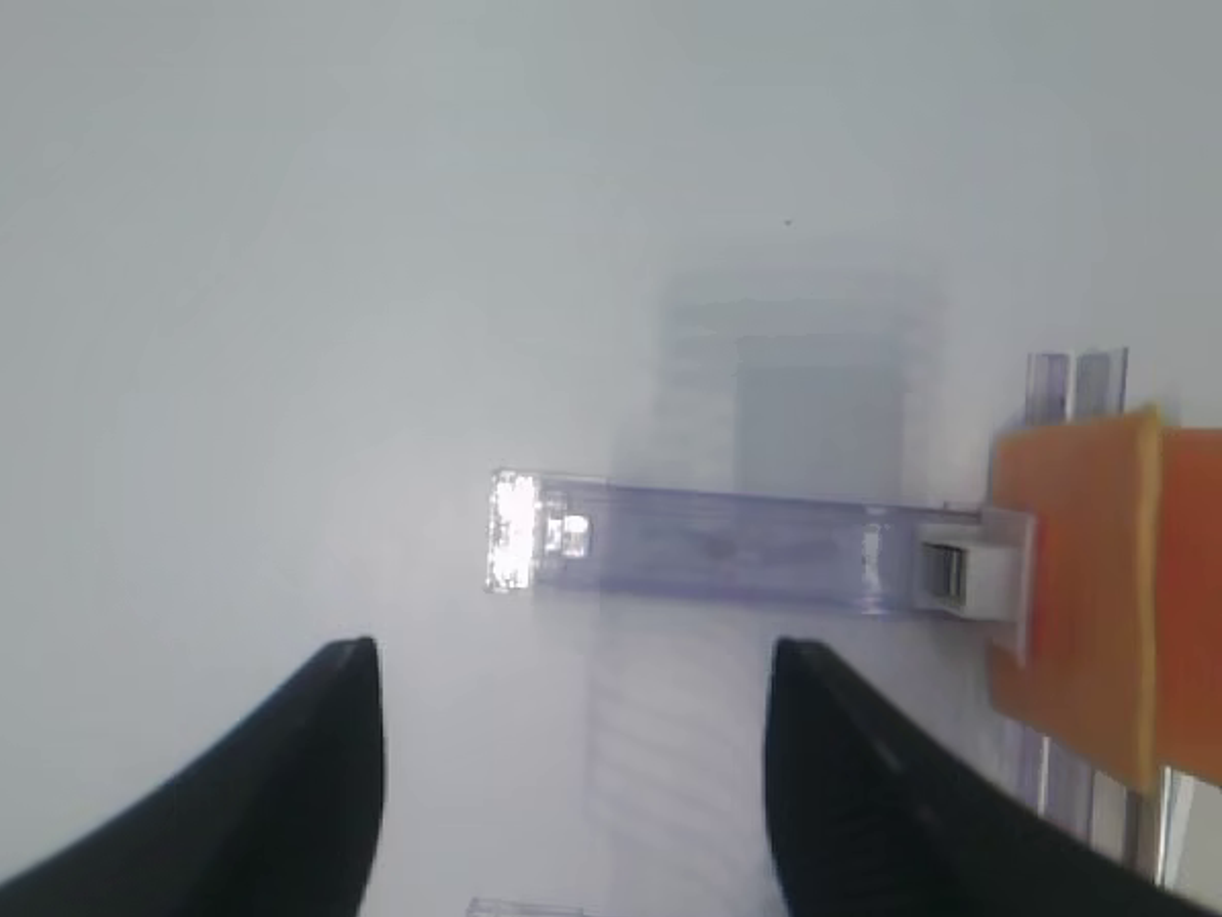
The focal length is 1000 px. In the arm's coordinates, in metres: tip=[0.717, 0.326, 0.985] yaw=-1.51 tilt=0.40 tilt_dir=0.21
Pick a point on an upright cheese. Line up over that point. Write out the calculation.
Upright cheese: pixel (1100, 594)
Going straight down, the gripper lands at: (604, 550)
Offset right in the picture ~ 0.117 m
Offset up in the picture ~ -0.004 m
Picture right, in the arm's axes = (cos(yaw), sin(yaw)) = (cos(-1.51), sin(-1.51)) = (0.061, -0.998)
Picture up, in the arm's axes = (-sin(yaw), cos(yaw)) = (0.998, 0.061)
Move = offset right * picture right + offset up * picture up = 0.117 * (0.061, -0.998) + (-0.004) * (0.998, 0.061) = (0.003, -0.117) m
New position = tip + move = (0.717, 0.326) + (0.003, -0.117) = (0.720, 0.209) m
Length of the move = sqrt(0.003**2 + (-0.117)**2) = 0.117 m
Lined up to begin with (within 0.02 m)? 0.117 >= 0.02, so no
